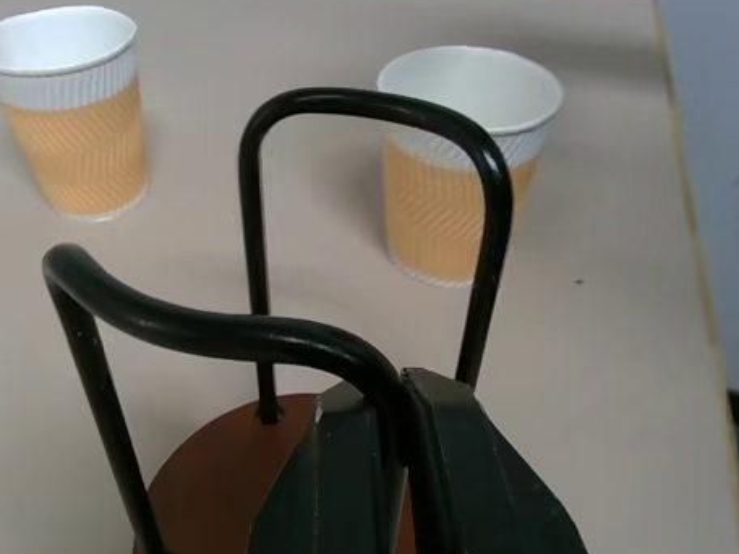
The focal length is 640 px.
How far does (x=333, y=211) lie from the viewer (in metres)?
0.324

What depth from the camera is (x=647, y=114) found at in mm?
409

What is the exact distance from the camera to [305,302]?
0.911 feet

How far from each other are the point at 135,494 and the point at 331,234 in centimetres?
19.5

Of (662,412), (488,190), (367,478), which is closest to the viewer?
(367,478)

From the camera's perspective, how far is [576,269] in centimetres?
30.4

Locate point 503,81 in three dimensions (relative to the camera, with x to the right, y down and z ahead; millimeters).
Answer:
(60, -88, 300)

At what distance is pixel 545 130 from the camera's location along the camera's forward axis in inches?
10.44

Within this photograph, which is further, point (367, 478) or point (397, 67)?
point (397, 67)

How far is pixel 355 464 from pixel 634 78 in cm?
43.7

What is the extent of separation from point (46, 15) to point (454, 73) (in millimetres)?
196

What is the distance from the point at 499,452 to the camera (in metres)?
0.074

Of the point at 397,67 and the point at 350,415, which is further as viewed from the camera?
the point at 397,67

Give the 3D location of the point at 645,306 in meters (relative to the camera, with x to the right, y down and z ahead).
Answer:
(0.120, 0.013, 0.289)

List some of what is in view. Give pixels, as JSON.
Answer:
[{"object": "cup holder", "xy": [281, 413]}]

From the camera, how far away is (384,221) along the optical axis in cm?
32.0

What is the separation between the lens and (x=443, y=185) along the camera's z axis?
25.5 centimetres
